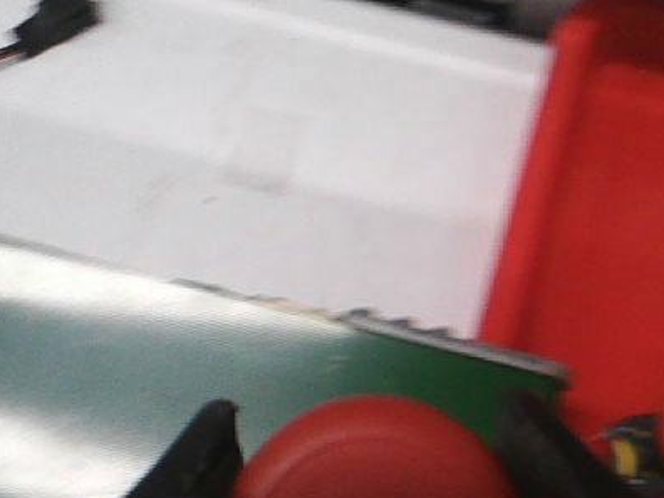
- pixel (373, 195) depth estimate (mm): 360
- pixel (71, 235) depth estimate (mm): 358
- pixel (113, 20) depth estimate (mm): 399
- pixel (185, 378) depth estimate (mm): 268
- pixel (408, 99) depth estimate (mm): 376
- pixel (634, 363) depth estimate (mm): 329
- pixel (581, 254) distance to camera (mm): 346
